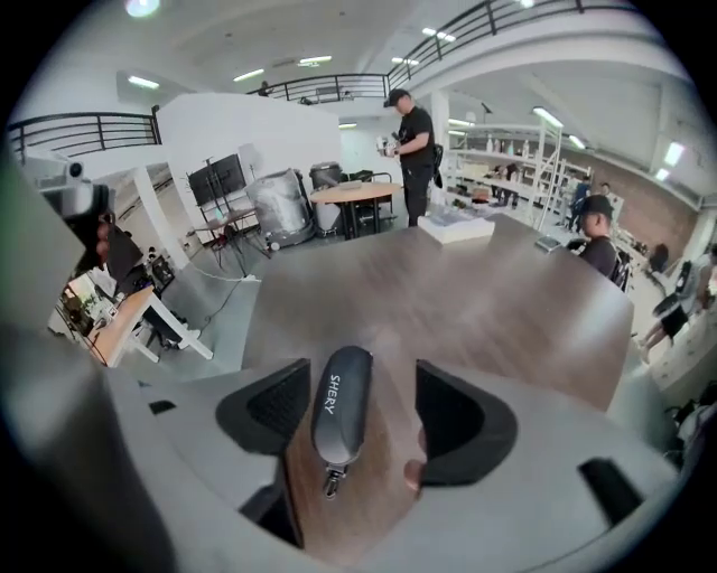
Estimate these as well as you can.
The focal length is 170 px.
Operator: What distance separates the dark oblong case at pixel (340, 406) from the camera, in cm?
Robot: 18.1 cm.
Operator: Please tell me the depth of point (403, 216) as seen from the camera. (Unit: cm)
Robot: 287.1 cm.
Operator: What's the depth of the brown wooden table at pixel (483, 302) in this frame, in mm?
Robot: 337 mm.
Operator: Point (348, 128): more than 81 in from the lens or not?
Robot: Yes.
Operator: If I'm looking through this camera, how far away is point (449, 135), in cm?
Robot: 260.4 cm.
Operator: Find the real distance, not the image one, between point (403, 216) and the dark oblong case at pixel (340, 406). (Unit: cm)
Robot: 309.3 cm.
